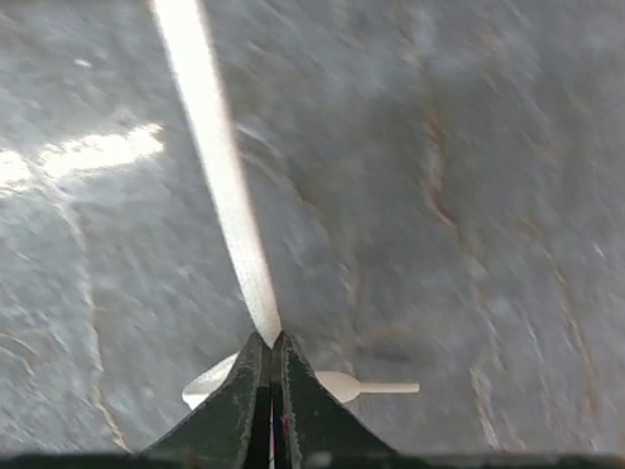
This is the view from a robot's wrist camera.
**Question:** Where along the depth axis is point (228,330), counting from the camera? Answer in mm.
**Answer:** 161 mm.

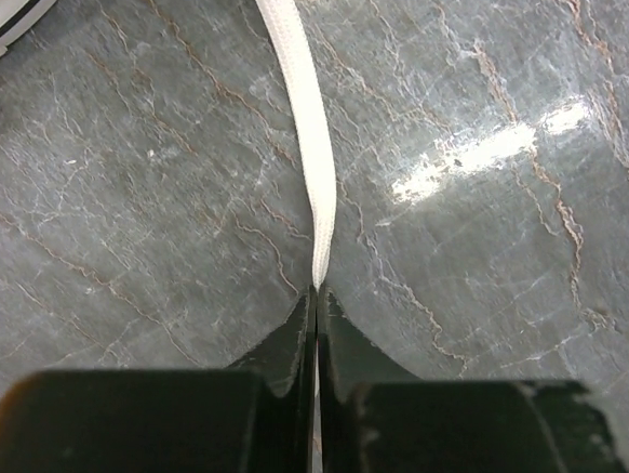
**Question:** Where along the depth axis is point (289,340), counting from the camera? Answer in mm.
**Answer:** 96 mm.

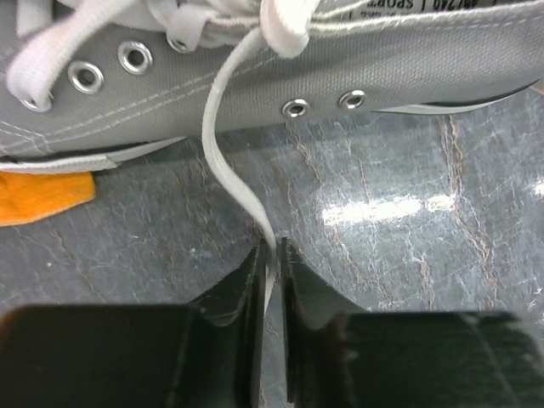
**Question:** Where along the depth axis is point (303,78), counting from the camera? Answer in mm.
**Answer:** 94 mm.

